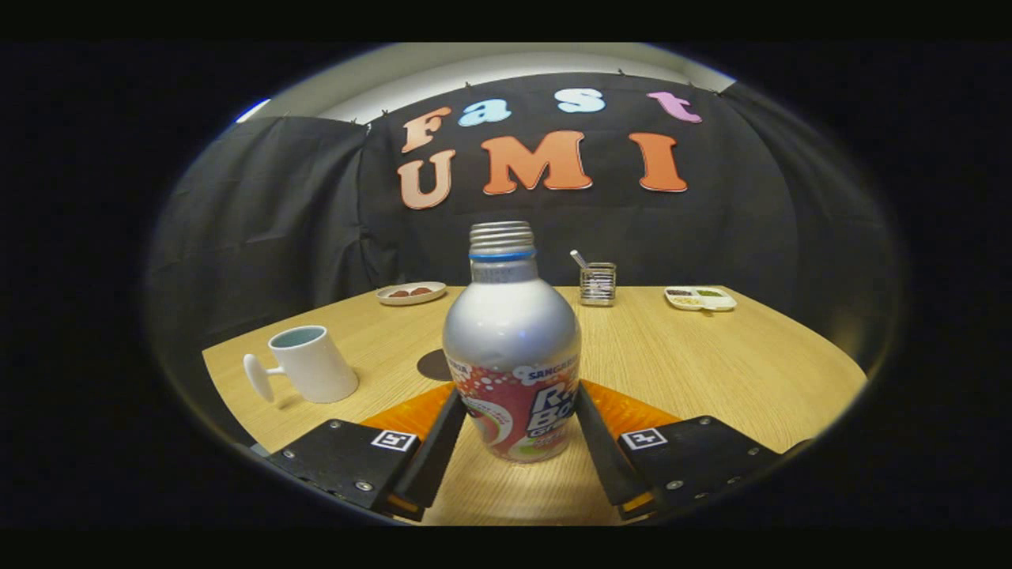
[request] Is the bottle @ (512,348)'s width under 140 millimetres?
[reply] Yes.
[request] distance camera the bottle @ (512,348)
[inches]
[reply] 3.8 inches.
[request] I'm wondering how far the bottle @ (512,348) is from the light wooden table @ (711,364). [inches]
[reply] 12.7 inches.
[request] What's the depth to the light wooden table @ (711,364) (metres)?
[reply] 0.259 metres.
